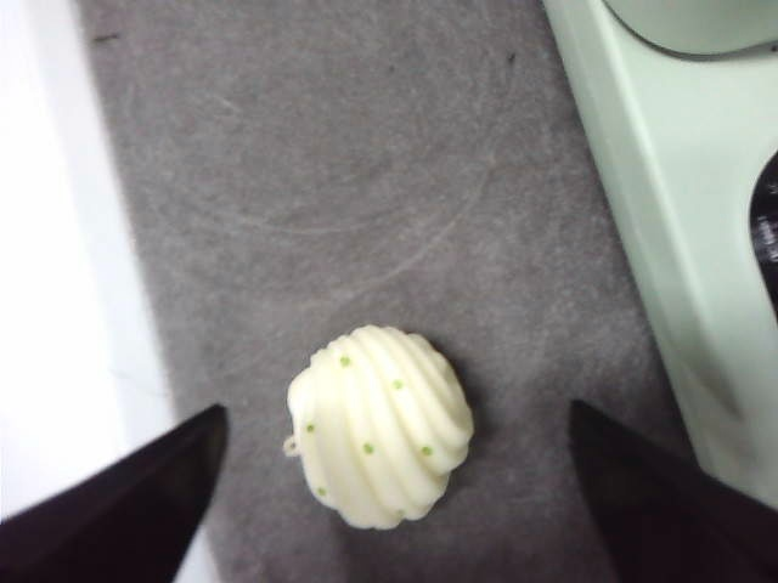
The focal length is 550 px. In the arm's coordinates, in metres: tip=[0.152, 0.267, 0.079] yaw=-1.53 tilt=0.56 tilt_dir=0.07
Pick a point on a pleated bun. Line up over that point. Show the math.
Pleated bun: at (382, 428)
Where the gripper would land: (402, 415)
Error right in the picture: about -0.005 m
Error up in the picture: about -0.004 m
Picture right, in the arm's axes = (cos(yaw), sin(yaw)) = (cos(-1.53), sin(-1.53)) = (0.041, -0.999)
Picture up, in the arm's axes = (-sin(yaw), cos(yaw)) = (0.999, 0.041)
Move = error right * picture right + error up * picture up = -0.005 * (0.041, -0.999) + (-0.004) * (0.999, 0.041) = (-0.004, 0.005) m
Goal = tip + move = (0.152, 0.267) + (-0.004, 0.005) = (0.148, 0.272) m
Length of the move = sqrt((-0.004)^2 + 0.005^2) = 0.006 m
Lined up before the move (within 0.02 m)? 0.006 < 0.02, so yes
